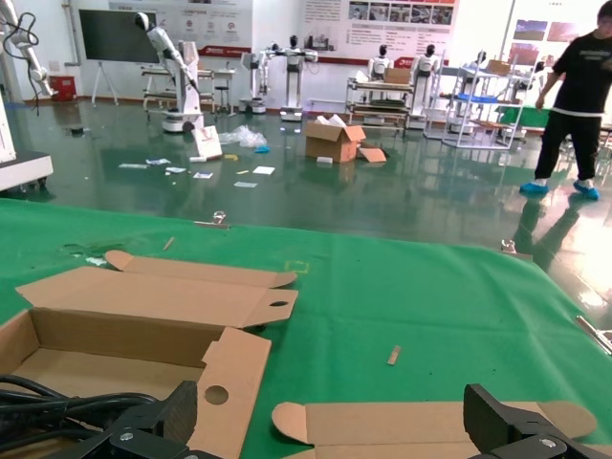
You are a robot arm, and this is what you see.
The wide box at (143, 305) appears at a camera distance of 17 inches.
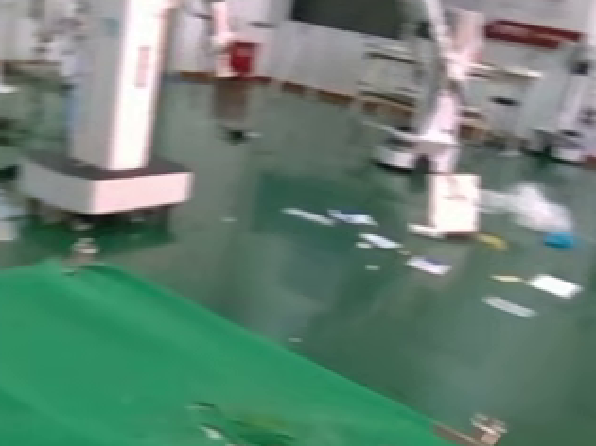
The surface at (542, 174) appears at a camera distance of 212 inches.
